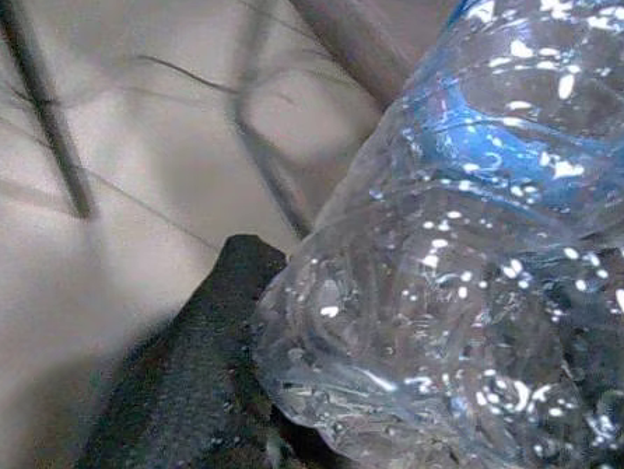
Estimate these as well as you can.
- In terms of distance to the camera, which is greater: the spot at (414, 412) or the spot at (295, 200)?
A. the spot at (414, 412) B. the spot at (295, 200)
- B
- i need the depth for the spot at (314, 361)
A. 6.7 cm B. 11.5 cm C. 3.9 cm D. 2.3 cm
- A
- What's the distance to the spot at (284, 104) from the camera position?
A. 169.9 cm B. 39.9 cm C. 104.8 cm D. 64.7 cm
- C
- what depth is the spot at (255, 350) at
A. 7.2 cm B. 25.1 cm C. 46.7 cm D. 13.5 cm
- A
